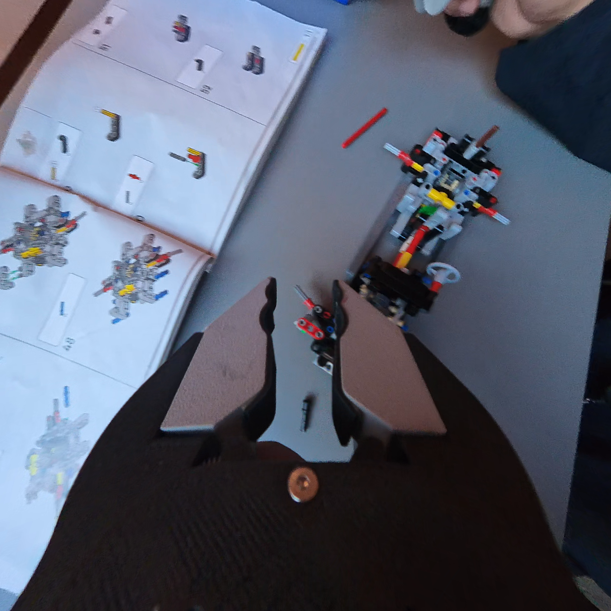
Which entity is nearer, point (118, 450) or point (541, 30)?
point (118, 450)

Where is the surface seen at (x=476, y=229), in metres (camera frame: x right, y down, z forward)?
(0.168, -0.075, 0.252)

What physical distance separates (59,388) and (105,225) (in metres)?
0.13

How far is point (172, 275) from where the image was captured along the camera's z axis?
19.4cm

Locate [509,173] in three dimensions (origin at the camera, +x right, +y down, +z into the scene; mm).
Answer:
(211, -136, 265)

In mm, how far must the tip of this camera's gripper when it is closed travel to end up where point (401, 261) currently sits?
105

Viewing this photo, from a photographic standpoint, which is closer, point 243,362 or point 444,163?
point 243,362

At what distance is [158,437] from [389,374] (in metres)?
0.06

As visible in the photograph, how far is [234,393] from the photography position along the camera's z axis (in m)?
0.07

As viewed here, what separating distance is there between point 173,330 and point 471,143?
0.966 ft

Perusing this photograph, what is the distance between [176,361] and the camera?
82 millimetres

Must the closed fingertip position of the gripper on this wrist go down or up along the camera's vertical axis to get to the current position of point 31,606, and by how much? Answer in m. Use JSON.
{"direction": "down", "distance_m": 0.061}

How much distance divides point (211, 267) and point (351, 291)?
0.470 feet

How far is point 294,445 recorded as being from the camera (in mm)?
207

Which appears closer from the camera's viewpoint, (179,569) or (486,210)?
(179,569)

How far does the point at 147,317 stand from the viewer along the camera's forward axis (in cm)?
19.3

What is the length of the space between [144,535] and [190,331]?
18.2 centimetres

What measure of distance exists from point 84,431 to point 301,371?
0.541 ft

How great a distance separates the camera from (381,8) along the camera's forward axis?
27.9 cm

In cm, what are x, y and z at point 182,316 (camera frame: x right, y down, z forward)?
(-9.5, 0.8, 19.7)

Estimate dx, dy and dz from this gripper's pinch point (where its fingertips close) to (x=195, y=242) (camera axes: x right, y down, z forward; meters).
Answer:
(-0.093, -0.038, 0.065)

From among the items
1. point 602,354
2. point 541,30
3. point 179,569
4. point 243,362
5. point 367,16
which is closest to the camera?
point 179,569

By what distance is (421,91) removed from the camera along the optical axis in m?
0.27

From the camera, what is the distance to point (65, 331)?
195 millimetres

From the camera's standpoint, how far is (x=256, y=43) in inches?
9.76

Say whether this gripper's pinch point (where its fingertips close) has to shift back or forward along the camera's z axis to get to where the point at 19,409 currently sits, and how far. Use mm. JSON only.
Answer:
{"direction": "forward", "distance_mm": 34}

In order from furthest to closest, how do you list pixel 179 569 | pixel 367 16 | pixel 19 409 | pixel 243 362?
pixel 367 16
pixel 19 409
pixel 243 362
pixel 179 569
